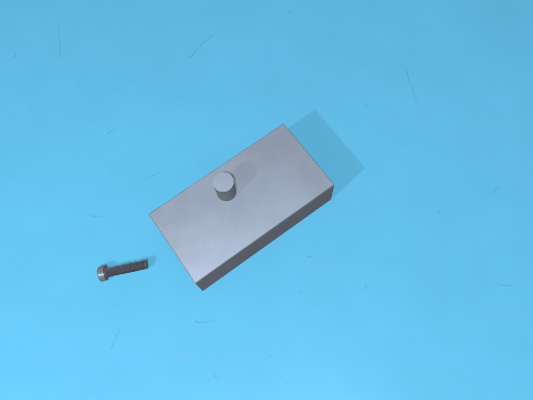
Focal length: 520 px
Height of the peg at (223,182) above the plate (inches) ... 0.8 inches
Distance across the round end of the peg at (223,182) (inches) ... 0.6 inches
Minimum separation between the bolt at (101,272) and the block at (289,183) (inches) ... 0.9 inches
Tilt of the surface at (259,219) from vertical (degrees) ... 90 degrees
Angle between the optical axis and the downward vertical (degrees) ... 19 degrees
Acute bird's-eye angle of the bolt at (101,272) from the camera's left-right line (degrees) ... 12 degrees
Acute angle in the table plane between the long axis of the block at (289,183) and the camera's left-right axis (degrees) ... 36 degrees
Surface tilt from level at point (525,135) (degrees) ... 0 degrees
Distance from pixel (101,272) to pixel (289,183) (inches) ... 6.6 inches
